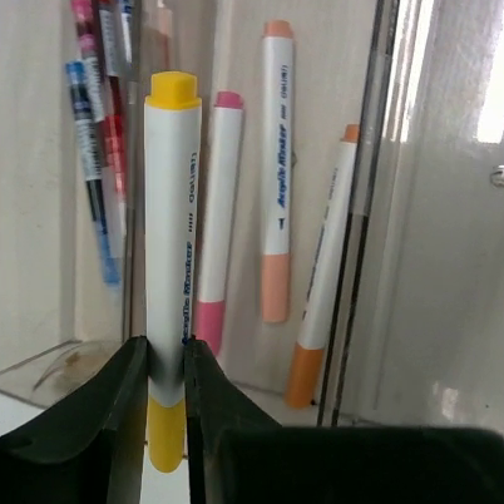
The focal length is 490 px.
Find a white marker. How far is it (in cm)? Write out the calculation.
Position in the image: (277, 38)
Edge pixels: (273, 321), (279, 20)
Size in the image = sqrt((279 - 273)**2 + (321 - 20)**2) = 301 px
Real size ~ 12.5 cm
Distance = focal length * real size / size in the image = 490 * 12.5 / 301 = 20.3 cm
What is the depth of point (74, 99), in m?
0.241
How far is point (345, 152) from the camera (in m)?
0.194
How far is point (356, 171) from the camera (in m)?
0.195
